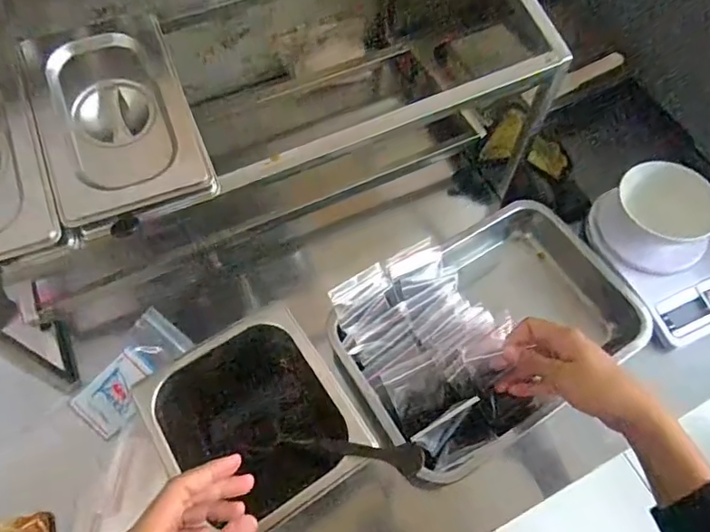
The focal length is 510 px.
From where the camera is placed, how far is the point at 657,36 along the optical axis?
0.677 metres

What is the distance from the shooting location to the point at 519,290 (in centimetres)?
64.6

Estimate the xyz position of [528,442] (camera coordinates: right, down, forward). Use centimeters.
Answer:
(21.9, 22.3, 64.4)

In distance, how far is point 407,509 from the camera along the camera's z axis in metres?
0.620

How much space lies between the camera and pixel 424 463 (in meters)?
0.467

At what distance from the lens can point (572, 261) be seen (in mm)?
591

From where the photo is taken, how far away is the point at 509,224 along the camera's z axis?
0.629 metres

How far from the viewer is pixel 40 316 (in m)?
0.547

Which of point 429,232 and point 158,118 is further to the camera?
point 429,232

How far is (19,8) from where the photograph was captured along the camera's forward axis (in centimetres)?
44.7

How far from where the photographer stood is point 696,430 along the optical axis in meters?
1.468

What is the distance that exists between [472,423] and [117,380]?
1.223ft

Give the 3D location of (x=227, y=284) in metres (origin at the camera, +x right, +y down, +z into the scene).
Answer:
(-0.190, 0.028, 0.763)

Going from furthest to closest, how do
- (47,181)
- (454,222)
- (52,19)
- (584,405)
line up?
(454,222), (52,19), (584,405), (47,181)

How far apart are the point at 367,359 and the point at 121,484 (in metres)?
0.271

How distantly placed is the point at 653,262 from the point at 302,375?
42.7cm

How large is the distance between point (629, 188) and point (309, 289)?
1.521 ft

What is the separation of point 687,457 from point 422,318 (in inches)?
10.29

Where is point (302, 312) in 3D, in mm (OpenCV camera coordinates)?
(-83, 73, 805)

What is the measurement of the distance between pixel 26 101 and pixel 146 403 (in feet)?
0.872

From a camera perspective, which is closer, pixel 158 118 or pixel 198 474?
pixel 198 474

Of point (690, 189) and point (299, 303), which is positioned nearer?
point (690, 189)

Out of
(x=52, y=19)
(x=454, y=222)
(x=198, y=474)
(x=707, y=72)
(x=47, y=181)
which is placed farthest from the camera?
(x=454, y=222)
